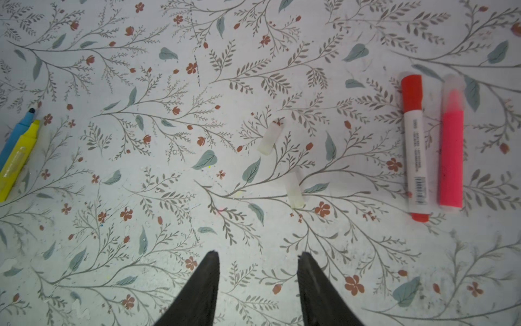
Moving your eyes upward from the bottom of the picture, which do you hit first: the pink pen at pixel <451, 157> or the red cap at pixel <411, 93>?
the pink pen
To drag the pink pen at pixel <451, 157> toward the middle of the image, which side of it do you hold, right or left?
left
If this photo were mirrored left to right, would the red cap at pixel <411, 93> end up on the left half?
yes
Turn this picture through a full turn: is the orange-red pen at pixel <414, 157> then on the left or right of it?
right
